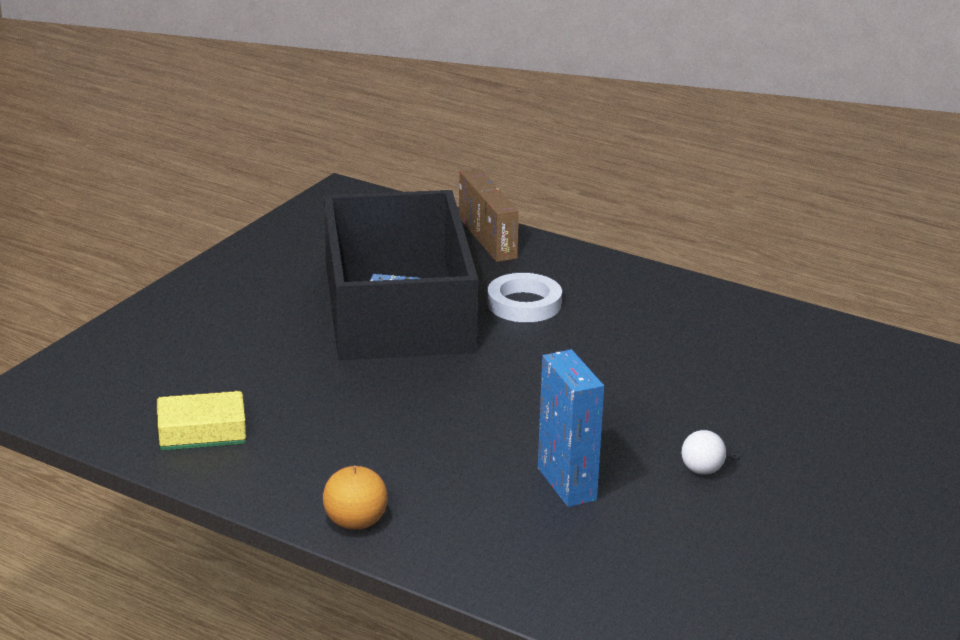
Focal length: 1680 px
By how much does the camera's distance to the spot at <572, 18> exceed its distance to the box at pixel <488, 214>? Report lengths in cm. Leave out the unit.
318

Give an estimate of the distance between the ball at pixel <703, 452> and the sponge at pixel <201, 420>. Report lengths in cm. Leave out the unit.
65

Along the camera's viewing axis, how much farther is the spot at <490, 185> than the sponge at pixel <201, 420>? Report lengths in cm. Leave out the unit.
54

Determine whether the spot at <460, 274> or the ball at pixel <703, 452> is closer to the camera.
ball at pixel <703, 452>

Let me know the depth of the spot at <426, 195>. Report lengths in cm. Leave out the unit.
261

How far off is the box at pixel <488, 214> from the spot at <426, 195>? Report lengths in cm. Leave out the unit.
12

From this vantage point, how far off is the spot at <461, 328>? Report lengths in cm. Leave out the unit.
240

